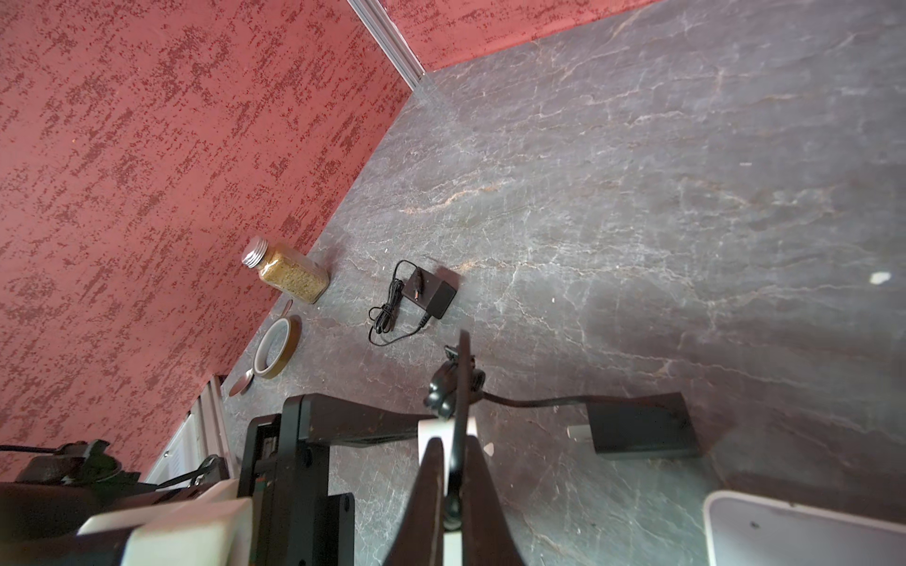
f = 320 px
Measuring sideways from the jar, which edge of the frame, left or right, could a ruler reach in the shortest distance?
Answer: left
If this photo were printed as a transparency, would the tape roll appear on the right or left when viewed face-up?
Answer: left
